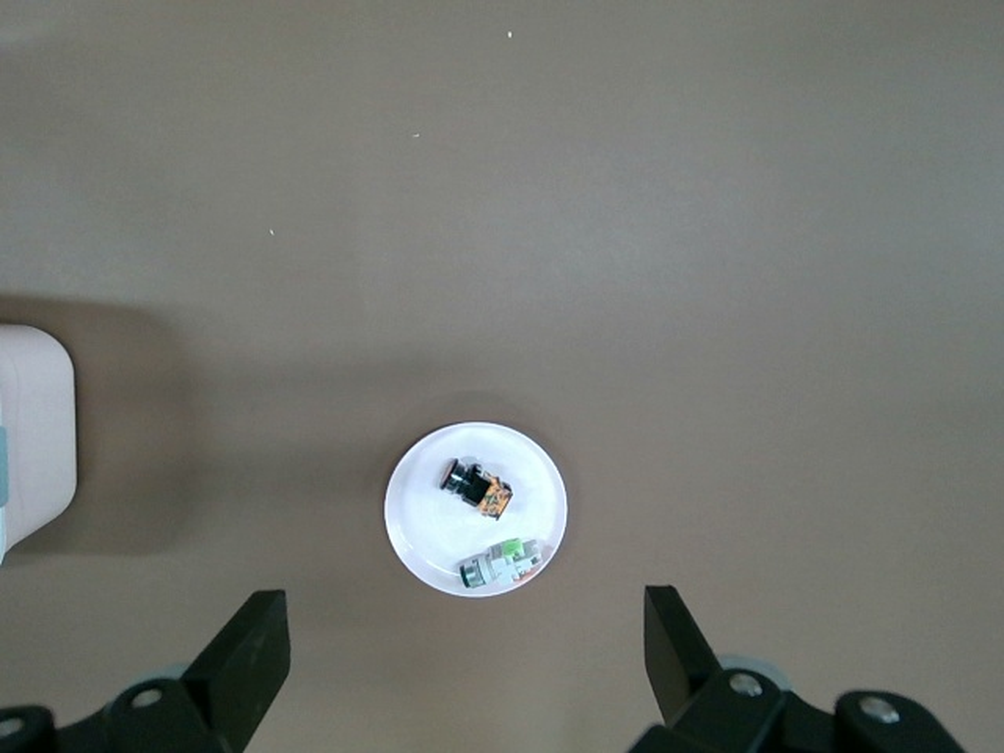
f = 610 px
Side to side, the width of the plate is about 185 millimeters.
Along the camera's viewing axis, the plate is 630 millimeters out.
